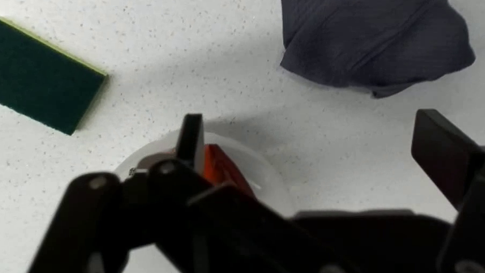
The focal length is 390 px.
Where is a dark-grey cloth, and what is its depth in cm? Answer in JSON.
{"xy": [375, 30], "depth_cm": 38.7}
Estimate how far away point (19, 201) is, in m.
0.415
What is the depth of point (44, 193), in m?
0.417
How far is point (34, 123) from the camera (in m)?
0.394
